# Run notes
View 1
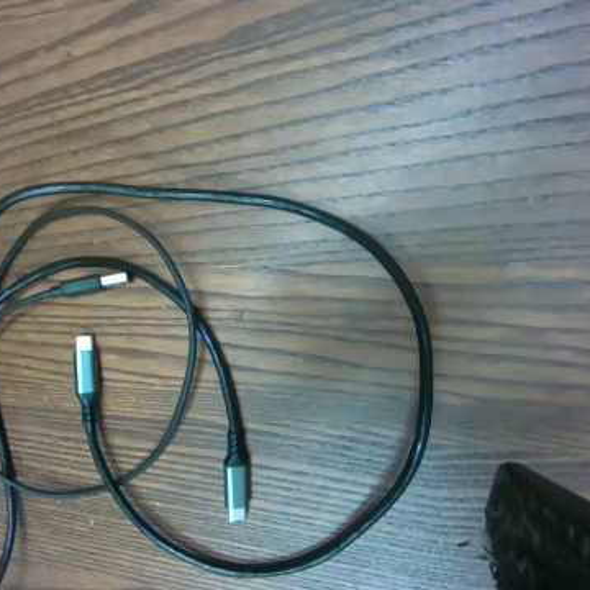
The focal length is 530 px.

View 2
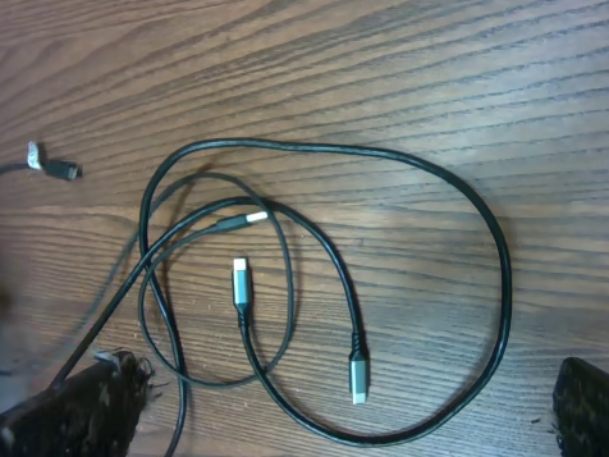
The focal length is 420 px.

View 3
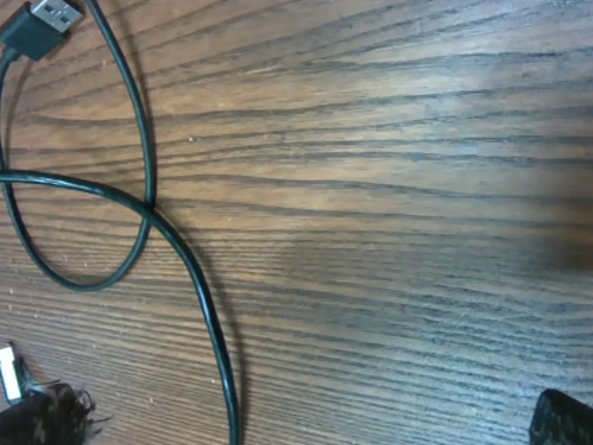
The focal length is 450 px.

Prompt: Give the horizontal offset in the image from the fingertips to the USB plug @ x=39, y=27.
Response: left by 103 millimetres

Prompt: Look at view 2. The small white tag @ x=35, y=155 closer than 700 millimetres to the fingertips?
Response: yes

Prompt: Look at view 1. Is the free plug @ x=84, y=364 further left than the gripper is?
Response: yes

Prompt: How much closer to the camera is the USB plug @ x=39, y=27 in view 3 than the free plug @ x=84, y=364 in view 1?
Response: 92 millimetres

